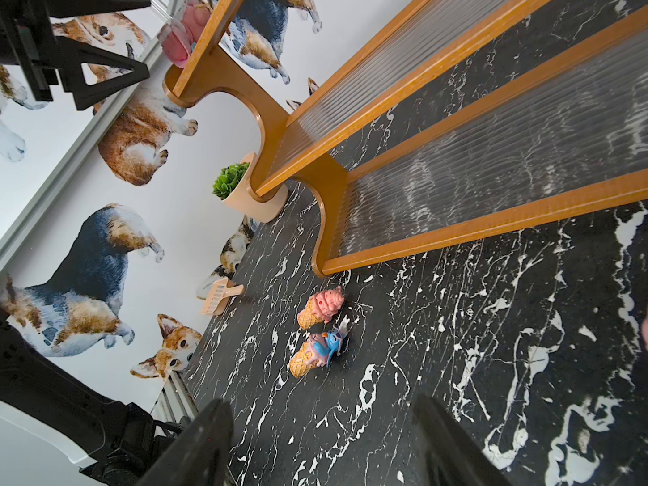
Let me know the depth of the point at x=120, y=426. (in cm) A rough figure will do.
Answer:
40
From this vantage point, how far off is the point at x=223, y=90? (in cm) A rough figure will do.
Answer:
39
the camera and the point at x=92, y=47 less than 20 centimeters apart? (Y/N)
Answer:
N.
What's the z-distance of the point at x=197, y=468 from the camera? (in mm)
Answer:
77
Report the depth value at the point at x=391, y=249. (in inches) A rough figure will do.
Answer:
14
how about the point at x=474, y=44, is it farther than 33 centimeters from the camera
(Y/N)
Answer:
N.
